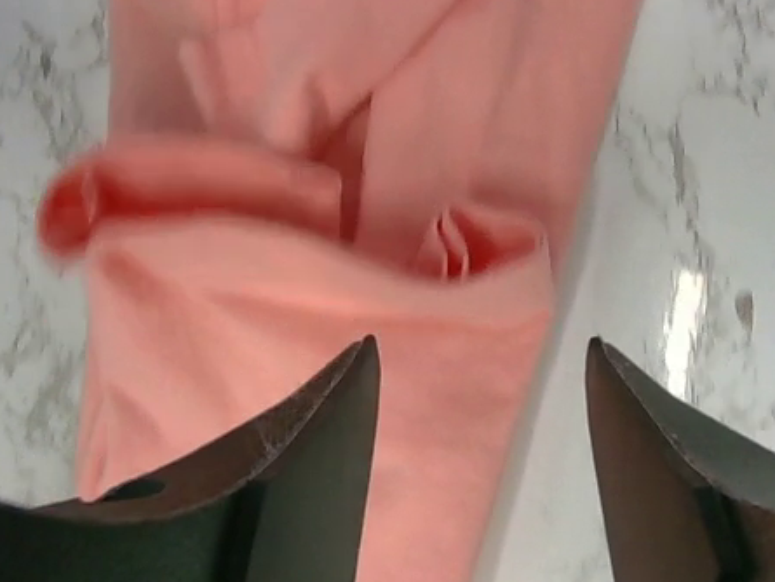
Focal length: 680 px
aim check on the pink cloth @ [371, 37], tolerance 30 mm Nope
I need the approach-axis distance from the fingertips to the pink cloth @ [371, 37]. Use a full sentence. Ignoring sideways offset, the pink cloth @ [371, 37] is ahead of the fingertips along the tool axis by 14.2 cm.
